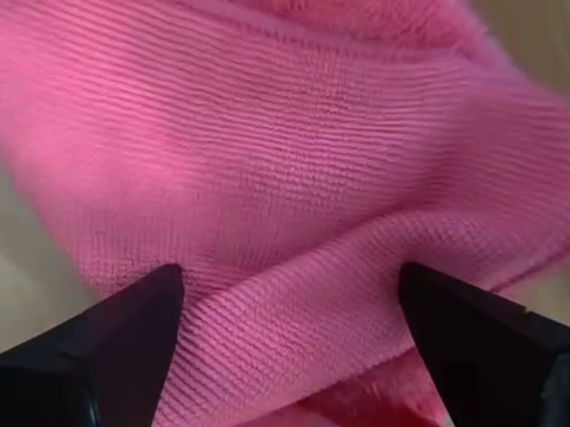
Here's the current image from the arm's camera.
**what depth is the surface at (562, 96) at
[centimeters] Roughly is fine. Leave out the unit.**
12

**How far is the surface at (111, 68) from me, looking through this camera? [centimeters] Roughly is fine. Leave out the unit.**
11

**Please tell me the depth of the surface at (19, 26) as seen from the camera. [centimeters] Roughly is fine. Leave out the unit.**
11

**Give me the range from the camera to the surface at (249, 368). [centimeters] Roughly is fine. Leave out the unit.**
11

